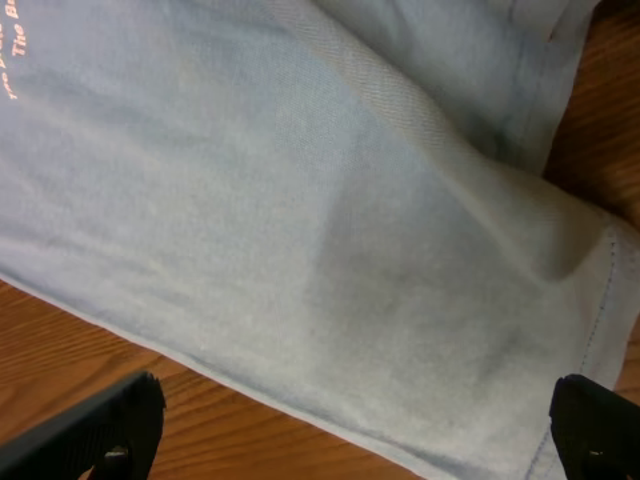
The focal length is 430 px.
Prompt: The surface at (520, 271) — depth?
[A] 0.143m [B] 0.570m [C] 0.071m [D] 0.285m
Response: A

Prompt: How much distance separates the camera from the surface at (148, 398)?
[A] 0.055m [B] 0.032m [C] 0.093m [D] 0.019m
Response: C

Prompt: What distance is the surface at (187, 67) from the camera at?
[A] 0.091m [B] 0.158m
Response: B

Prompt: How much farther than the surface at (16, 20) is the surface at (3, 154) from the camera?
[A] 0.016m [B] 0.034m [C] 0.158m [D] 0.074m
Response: B

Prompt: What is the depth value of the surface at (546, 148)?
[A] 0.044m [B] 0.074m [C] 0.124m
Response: C

